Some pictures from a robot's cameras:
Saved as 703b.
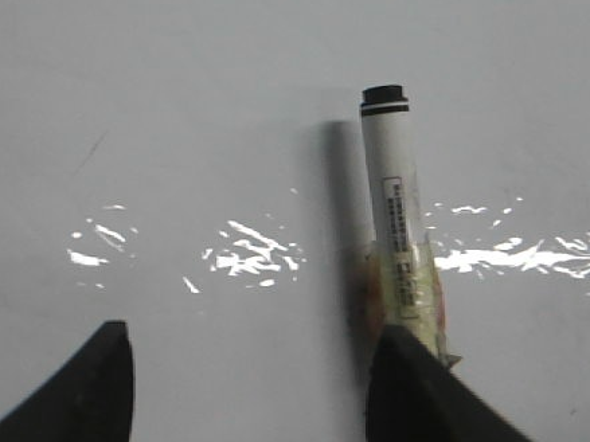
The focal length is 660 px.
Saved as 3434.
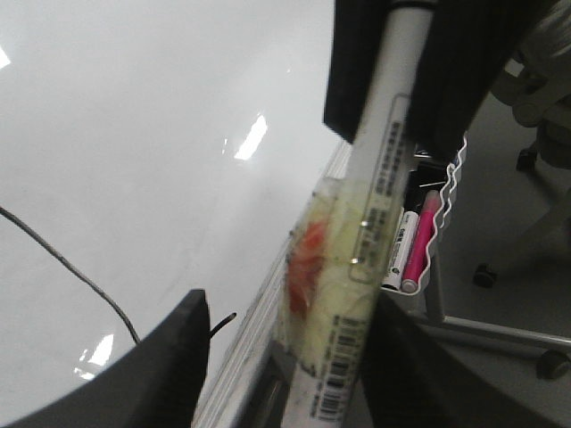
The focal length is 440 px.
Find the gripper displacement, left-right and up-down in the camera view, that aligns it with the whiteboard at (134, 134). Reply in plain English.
To center the whiteboard at (134, 134) on the tool axis, the gripper moves 3.3 in left and 0.6 in up.

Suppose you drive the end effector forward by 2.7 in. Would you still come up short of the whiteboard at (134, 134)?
Yes.

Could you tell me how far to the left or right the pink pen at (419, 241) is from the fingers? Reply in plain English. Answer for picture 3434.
Taken left-right from the claw, the pink pen at (419, 241) is located 5.5 in right.

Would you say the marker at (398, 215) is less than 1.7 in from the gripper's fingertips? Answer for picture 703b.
No.

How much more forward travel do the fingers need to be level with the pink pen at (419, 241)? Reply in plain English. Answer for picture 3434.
The along-axis distance from the fingertips to the pink pen at (419, 241) works out to 11.9 in.

